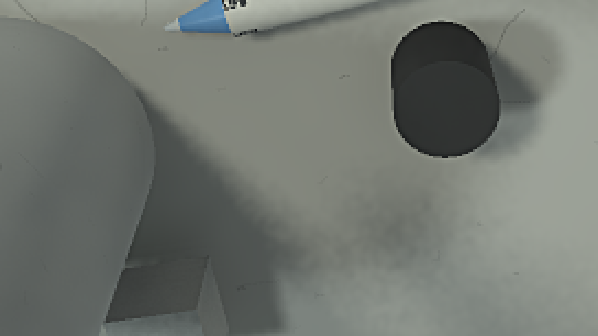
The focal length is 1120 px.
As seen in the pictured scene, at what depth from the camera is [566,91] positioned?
0.254m

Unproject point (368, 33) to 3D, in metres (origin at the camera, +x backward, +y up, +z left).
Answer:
(-0.250, 0.030, -0.015)

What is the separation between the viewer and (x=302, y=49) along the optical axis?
0.252 metres

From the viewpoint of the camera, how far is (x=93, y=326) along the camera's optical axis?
210 mm

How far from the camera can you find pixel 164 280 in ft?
0.902

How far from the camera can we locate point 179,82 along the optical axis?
258 mm

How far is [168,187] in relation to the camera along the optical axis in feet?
0.891

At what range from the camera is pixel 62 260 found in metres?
0.200

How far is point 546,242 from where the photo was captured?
274 mm

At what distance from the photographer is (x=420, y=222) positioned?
273 millimetres
